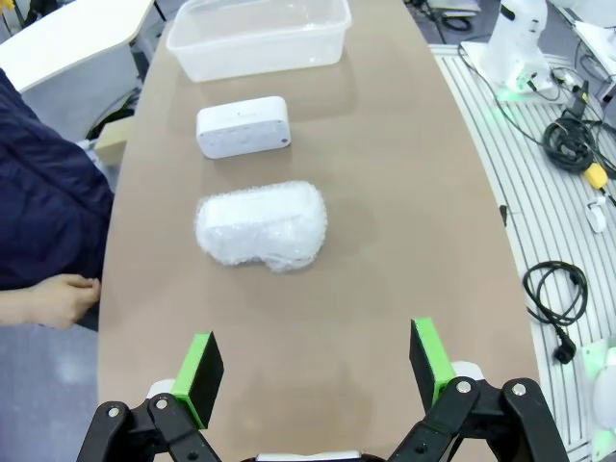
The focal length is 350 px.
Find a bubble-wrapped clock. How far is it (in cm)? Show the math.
Pixel: (261, 224)
Edges: (197, 240), (327, 220)
Apparent size = √((327 - 197)² + (240 - 220)²) = 132 px
Physical size ≈ 15.5 cm
Distance from the camera = focal length · physical size / apparent size = 350 · 15.5 / 132 = 41.1 cm
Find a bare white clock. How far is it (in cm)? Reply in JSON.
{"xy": [243, 126], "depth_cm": 46.9}
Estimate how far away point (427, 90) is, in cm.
57.1
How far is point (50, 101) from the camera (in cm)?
203.8
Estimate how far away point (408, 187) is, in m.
0.492
